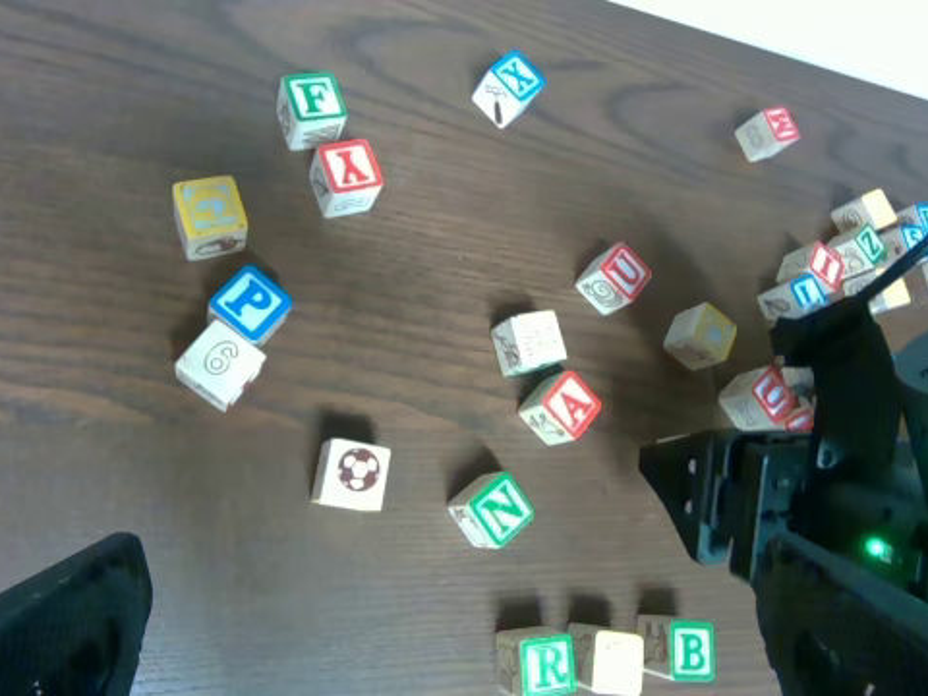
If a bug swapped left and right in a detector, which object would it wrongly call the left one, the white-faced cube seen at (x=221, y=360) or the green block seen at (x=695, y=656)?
the green block
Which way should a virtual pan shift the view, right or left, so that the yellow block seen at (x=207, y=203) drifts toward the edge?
right
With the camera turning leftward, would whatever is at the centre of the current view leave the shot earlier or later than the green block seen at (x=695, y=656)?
later
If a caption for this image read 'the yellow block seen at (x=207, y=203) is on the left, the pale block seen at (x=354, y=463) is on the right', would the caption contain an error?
no
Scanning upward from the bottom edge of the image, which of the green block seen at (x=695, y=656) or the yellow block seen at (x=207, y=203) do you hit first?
the green block
